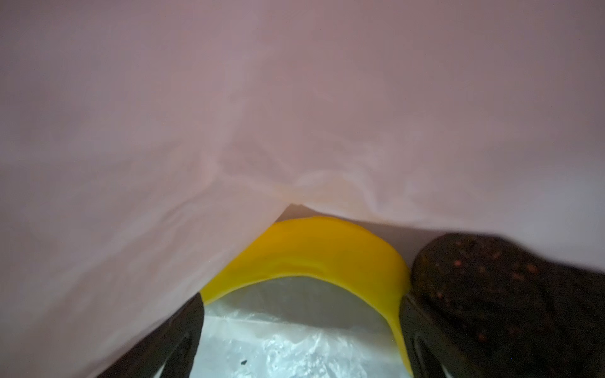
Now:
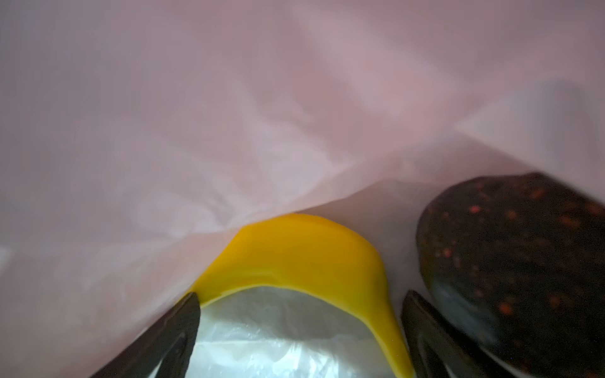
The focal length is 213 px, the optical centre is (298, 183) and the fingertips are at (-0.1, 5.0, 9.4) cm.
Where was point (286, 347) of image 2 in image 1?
[306, 332]
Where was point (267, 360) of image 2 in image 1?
[288, 341]
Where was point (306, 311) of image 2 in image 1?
[335, 303]
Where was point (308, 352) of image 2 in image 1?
[326, 338]
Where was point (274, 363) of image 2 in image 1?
[293, 345]
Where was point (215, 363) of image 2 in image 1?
[235, 338]
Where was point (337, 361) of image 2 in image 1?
[351, 349]
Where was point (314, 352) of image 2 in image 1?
[331, 339]
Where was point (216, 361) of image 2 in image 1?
[237, 337]
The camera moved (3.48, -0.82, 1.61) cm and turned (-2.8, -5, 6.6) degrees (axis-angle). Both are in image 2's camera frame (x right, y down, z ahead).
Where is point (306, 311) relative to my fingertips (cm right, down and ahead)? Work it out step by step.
In image 1: (335, 303)
Lens distortion: small
Without the rotation = (335, 303) rotated by (2.8, 5, -6.6) degrees = (366, 286)
Shift in x = 366 - 306 = 60 px
Pixels from centre = 366 - 298 = 68 px
Depth = (focal length * move right - pixels from centre * move ahead) / shift = (213 * 3.48 - 68 * 1.61) / 60 = (741.24 - 109.48) / 60 = 631.76 / 60 = 10.5 cm
Right of the camera ~ 0.4 cm
Down from the camera ~ 5.9 cm
From the fingertips = (right, down, depth) - fingertips = (0.4, 5.9, 10.5) - (-0.1, 5.0, 9.4) = (0.5, 0.9, 1.1) cm
Is that point where the fingertips would close? maybe
